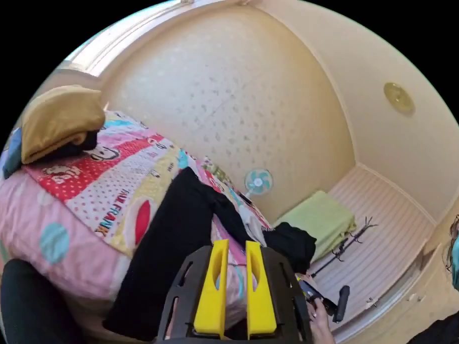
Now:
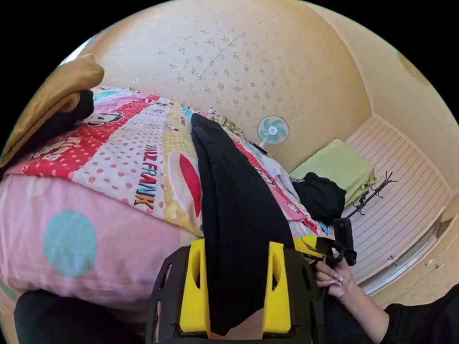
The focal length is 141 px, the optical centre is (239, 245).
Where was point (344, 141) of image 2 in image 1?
[327, 191]
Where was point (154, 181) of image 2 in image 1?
[113, 219]
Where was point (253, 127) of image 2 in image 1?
[241, 178]
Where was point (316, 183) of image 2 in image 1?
[286, 232]
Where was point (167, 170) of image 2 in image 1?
[127, 212]
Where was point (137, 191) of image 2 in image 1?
[100, 223]
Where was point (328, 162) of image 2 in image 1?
[310, 213]
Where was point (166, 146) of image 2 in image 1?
[139, 191]
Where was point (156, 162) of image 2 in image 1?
[122, 205]
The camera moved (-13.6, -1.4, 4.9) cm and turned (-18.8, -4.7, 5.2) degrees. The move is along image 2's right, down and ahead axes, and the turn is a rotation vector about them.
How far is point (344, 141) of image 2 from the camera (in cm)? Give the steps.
Match in image 1: (327, 191)
Lens distortion: too large to triangulate
Depth by eye ≈ 197.2 cm
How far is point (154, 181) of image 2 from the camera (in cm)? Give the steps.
Match in image 1: (113, 219)
Lens distortion: too large to triangulate
Depth by eye ≈ 17.8 cm
